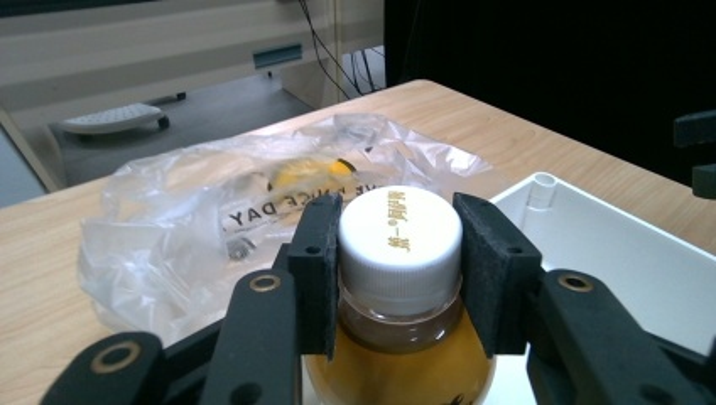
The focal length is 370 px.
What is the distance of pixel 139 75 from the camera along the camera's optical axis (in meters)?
1.23

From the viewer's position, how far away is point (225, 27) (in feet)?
4.31

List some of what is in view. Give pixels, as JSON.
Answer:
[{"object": "ribbed cap", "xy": [401, 245]}]

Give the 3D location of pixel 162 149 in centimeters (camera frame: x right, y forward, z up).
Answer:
(-86.5, 161.3, 23.7)

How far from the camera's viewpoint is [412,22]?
1393 millimetres

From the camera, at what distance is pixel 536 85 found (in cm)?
136.5

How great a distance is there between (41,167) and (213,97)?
1002mm

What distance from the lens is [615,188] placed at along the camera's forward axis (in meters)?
0.42

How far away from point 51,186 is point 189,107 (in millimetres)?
853

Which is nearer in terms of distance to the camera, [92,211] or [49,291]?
[49,291]

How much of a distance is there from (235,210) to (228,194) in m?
0.01

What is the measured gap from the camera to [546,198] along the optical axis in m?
0.30

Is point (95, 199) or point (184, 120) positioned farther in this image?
point (184, 120)

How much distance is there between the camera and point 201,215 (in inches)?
10.96

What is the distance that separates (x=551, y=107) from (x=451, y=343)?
1501mm

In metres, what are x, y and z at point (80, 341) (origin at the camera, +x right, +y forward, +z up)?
(-0.208, 0.271, -0.104)

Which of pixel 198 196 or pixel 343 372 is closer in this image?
pixel 343 372

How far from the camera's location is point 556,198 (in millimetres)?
294
